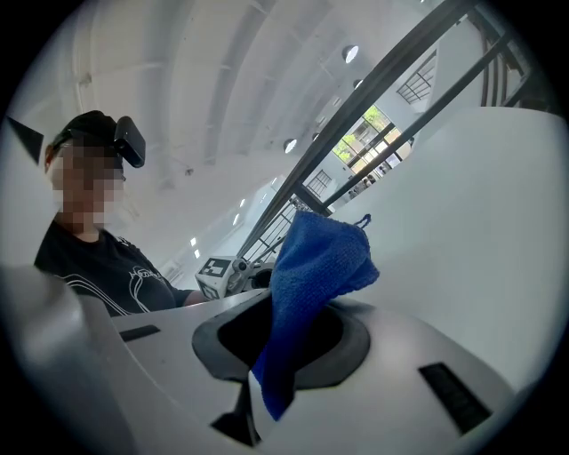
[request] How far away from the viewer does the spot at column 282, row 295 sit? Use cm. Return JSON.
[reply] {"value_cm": 8.1}
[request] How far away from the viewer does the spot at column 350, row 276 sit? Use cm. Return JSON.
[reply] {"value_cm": 7.6}
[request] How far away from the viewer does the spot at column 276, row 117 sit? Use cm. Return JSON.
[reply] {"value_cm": 393.3}
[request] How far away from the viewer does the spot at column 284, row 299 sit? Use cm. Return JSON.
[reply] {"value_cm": 7.9}
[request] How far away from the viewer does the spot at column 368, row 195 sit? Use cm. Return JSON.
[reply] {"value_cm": 37.8}
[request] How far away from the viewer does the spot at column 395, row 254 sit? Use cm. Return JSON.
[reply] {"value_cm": 16.6}
